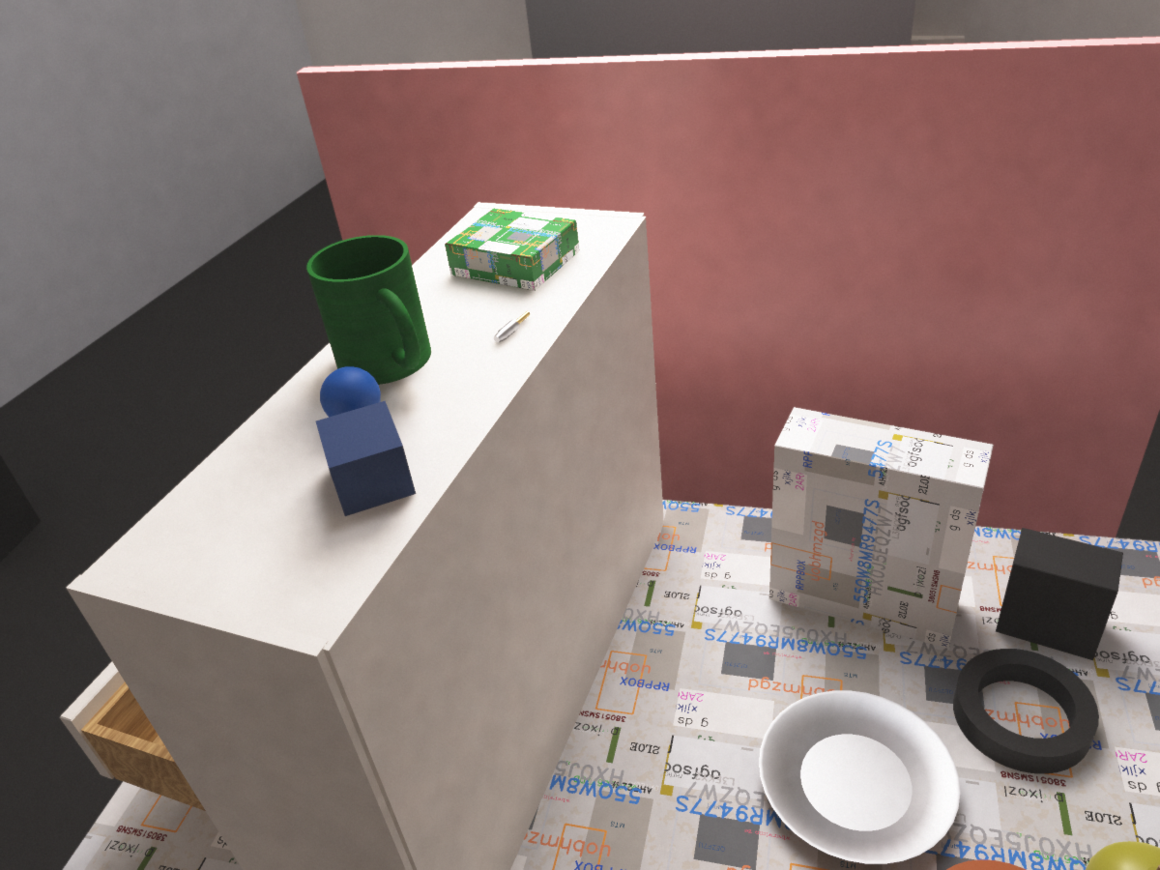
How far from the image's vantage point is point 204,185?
11.562 ft

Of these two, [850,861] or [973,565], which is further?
[973,565]

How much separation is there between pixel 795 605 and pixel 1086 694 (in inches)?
10.26

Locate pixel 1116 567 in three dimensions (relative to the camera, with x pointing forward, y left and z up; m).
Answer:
(0.802, -0.468, -0.116)

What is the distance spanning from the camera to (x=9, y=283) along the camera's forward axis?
2840mm

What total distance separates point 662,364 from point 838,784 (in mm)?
572

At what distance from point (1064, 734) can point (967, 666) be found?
91 mm

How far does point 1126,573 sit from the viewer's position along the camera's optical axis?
914 millimetres

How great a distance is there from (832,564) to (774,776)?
0.678 feet

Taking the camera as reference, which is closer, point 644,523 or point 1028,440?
point 644,523

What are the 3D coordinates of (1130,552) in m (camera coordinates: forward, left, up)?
(0.935, -0.559, -0.119)

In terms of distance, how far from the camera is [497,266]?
0.729 m

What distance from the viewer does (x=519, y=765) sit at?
72.0cm

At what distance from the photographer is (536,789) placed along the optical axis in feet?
2.515

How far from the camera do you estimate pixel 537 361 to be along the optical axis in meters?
0.643

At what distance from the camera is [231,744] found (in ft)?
1.811

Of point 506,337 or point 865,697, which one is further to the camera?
point 865,697
